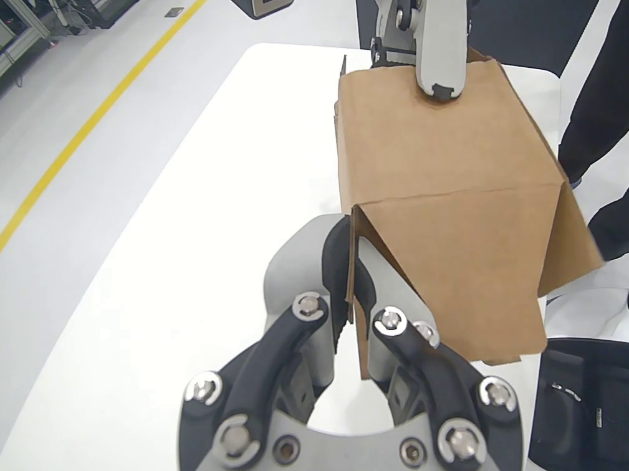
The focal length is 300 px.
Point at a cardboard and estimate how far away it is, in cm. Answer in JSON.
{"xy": [460, 190], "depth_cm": 11.6}
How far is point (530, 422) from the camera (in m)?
0.29
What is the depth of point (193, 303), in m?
0.39
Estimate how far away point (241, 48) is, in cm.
173.9
